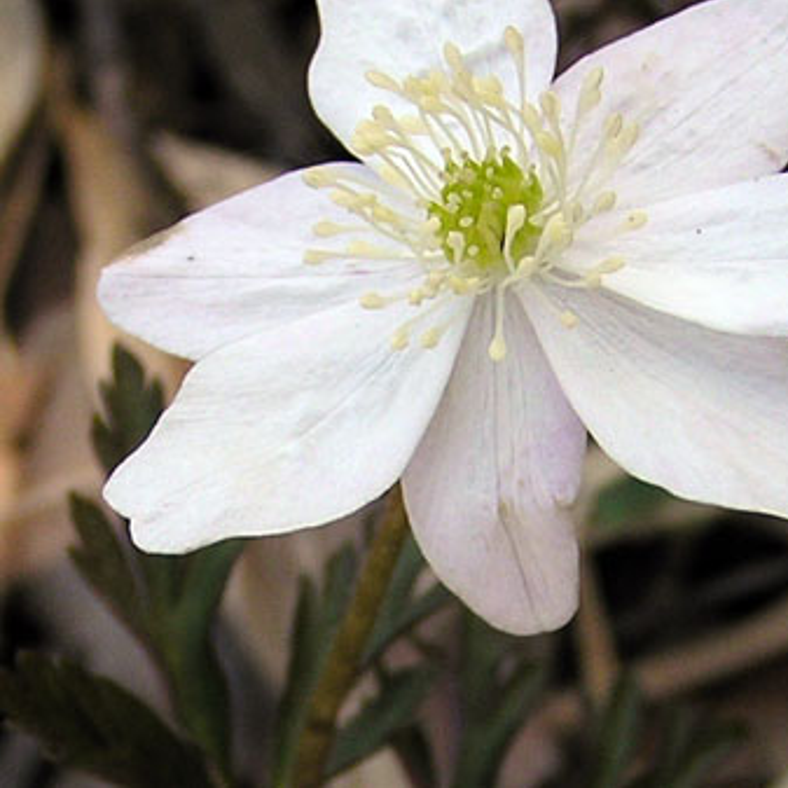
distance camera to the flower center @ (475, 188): 10.6 cm
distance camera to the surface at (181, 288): 10.6 cm
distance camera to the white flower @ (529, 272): 10.4 cm
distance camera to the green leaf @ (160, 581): 11.4 cm
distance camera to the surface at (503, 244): 10.6 cm
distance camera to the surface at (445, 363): 10.3 cm
